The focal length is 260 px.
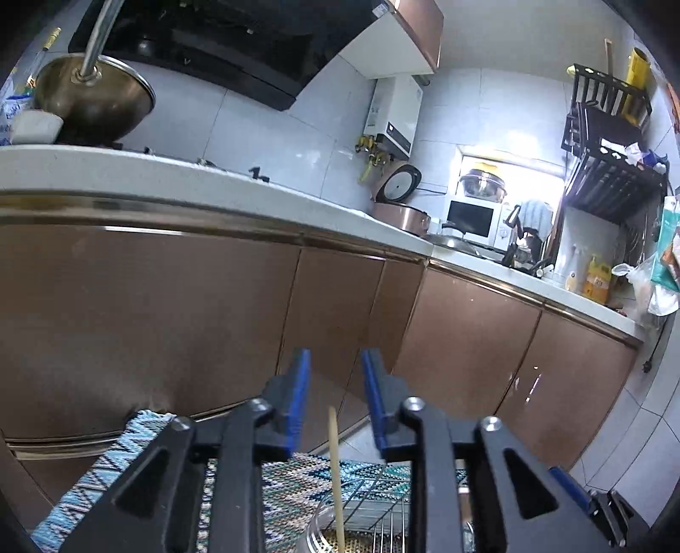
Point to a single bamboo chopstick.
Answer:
(336, 477)

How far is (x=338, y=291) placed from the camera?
553mm

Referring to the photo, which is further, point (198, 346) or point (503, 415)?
point (503, 415)

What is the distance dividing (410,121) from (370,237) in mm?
1190

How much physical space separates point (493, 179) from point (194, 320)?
59.87 inches

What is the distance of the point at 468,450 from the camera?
0.067 meters

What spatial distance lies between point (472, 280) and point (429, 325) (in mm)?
225

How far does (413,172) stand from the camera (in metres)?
1.328

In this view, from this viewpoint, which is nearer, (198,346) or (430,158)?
(198,346)

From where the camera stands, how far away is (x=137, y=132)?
0.518 meters

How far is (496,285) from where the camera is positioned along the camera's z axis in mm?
746

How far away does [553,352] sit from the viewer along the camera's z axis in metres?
0.612

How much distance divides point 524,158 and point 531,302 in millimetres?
997

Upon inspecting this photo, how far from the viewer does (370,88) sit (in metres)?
1.149

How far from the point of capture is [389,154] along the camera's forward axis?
131.4 cm

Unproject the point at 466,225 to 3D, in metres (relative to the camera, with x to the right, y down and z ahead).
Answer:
(0.709, -0.335, 1.280)

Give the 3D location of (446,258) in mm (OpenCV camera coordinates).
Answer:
(384, -96, 854)

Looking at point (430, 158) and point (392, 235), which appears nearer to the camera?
point (392, 235)
